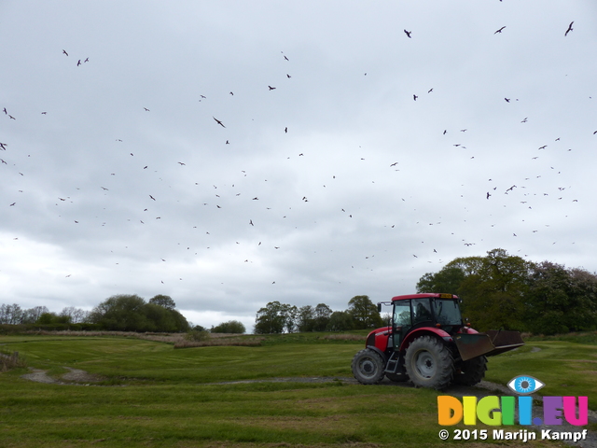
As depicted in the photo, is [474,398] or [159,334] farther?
[159,334]

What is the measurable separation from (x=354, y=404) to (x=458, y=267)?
66.2 m

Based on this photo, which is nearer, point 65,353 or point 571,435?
point 571,435

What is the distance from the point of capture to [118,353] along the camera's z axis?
35469 mm

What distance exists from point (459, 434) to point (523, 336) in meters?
46.5

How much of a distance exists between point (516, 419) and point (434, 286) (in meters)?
65.5

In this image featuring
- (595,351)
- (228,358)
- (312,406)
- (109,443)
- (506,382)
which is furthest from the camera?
(228,358)

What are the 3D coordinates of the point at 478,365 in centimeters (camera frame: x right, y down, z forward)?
(624, 488, 1243)

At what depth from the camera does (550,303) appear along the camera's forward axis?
47.5 metres

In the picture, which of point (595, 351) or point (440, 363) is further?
point (595, 351)

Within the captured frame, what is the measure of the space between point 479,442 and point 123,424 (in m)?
7.43

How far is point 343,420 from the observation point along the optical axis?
802 cm

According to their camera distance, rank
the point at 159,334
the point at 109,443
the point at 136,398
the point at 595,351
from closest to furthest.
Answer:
the point at 109,443, the point at 136,398, the point at 595,351, the point at 159,334

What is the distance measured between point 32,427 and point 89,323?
83.3 meters

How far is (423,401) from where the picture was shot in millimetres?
9594

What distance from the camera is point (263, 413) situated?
8.87m

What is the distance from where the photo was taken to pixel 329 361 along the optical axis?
72.0 feet

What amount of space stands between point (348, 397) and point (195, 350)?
97.4 feet

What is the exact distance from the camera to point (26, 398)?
11641 millimetres

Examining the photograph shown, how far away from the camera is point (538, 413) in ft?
30.3

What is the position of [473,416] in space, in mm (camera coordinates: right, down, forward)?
(3845, 4234, 7906)

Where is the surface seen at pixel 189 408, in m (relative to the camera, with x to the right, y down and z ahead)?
(-2.94, 4.98, 9.73)

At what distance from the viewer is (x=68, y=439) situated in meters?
7.06
